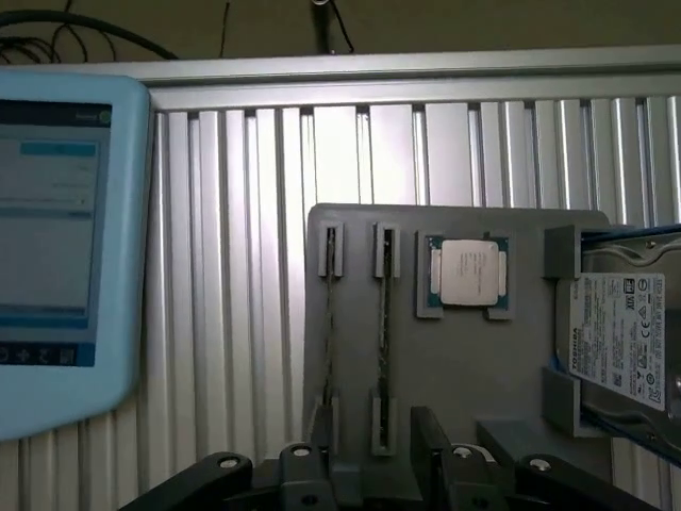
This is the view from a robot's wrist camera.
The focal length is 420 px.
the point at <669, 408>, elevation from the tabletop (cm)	10.9
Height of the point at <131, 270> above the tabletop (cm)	3.4
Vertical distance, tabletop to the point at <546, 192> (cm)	0.0
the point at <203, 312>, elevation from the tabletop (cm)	0.0
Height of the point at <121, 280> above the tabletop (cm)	3.7
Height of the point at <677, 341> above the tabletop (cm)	11.4
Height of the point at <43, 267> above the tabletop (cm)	3.3
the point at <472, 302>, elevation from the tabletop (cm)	2.2
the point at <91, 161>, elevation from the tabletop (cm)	3.3
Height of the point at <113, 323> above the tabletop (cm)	3.8
